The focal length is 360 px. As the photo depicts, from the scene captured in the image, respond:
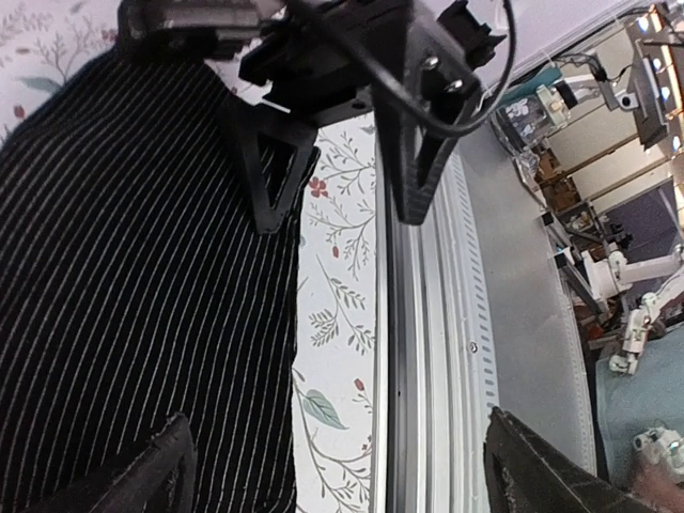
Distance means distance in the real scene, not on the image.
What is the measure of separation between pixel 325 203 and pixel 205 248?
0.349 ft

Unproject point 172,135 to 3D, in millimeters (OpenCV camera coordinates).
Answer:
(-91, -63, 177)

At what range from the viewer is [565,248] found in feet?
2.455

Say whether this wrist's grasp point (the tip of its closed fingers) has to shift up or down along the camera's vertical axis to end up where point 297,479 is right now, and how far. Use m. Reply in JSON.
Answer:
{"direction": "down", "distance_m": 0.062}

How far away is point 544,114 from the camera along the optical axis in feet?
2.149

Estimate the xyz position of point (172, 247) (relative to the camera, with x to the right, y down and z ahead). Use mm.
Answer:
(-77, -2, 157)

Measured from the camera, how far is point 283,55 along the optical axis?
0.167 metres

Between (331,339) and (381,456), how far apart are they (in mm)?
81

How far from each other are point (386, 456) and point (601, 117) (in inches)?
208.56

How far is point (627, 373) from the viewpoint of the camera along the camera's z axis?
2.203ft

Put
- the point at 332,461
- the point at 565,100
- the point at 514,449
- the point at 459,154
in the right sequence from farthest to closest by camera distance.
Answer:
the point at 565,100
the point at 459,154
the point at 332,461
the point at 514,449

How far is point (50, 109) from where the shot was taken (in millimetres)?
134

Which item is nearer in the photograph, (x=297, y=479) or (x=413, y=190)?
(x=413, y=190)

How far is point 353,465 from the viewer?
0.182m

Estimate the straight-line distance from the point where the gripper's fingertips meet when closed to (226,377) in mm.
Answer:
75

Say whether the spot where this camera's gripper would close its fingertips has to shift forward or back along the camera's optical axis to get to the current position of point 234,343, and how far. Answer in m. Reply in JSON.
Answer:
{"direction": "forward", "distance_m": 0.065}

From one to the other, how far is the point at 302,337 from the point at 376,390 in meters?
0.062

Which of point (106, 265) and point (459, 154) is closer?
point (106, 265)

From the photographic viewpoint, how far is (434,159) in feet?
0.472

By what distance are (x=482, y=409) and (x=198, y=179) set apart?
28.6 cm

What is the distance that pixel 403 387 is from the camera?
241mm

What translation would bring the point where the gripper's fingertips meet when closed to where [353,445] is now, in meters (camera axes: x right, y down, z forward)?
(0.008, 0.059, 0.094)

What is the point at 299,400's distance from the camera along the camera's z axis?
0.587 ft

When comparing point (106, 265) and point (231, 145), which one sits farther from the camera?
point (231, 145)

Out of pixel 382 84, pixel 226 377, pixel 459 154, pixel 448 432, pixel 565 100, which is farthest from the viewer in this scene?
pixel 565 100

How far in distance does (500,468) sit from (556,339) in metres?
0.522

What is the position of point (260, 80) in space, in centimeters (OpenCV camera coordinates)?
(-4.6, -9.9, 19.3)
